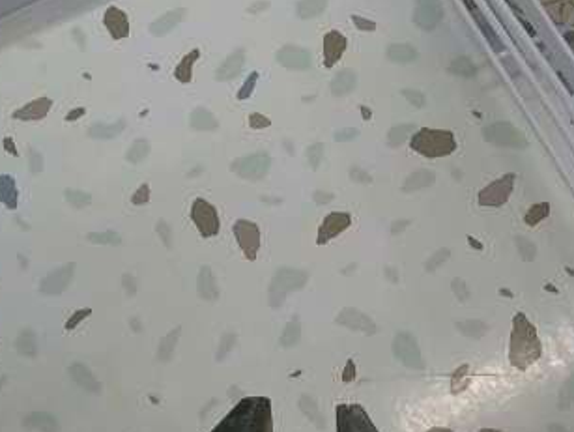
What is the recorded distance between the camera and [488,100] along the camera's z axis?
0.348m

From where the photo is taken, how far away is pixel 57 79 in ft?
1.275

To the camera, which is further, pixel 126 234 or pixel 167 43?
pixel 167 43

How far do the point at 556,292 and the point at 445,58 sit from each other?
0.126 meters

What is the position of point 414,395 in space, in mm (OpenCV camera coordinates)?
(55, 78, 307)

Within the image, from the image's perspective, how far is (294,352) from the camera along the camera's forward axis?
0.321 metres

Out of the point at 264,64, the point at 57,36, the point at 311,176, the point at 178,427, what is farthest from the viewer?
the point at 57,36

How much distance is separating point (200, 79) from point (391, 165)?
4.17 inches

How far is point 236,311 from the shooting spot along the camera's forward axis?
0.332m

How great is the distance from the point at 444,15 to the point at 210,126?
0.418 feet

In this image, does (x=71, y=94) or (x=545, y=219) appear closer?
(x=545, y=219)

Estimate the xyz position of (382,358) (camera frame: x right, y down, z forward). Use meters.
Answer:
(0.042, 0.063, 0.314)

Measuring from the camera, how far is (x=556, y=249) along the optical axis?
0.318m

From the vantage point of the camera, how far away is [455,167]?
1.113 ft

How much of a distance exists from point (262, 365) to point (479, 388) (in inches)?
3.77

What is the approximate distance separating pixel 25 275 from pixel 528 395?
238mm

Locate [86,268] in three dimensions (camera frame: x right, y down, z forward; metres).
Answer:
(-0.094, 0.025, 0.351)

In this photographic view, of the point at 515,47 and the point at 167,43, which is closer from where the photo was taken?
the point at 515,47

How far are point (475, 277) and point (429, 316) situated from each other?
0.091ft

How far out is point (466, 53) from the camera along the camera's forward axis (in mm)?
359

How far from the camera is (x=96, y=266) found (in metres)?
0.350

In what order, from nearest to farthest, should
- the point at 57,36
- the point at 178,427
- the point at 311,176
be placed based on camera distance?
the point at 178,427 → the point at 311,176 → the point at 57,36

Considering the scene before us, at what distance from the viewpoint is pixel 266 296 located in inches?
13.08
